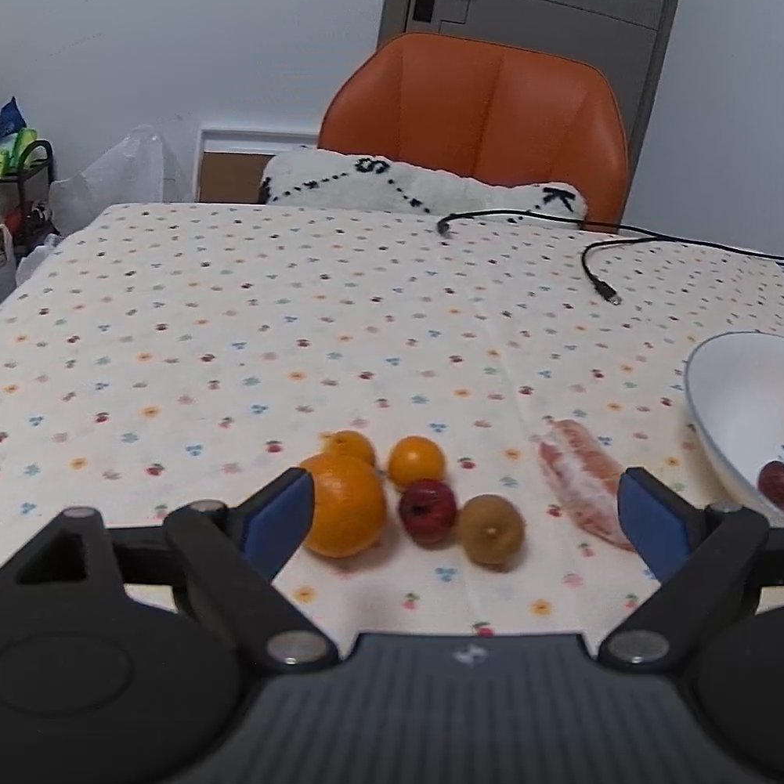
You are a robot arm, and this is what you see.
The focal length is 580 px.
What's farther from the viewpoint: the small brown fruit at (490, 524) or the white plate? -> the white plate
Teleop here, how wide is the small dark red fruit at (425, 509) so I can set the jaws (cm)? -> 2.3 centimeters
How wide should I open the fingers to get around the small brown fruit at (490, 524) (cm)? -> 2.5 centimeters
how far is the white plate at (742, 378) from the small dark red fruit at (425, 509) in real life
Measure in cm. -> 22.8 centimeters
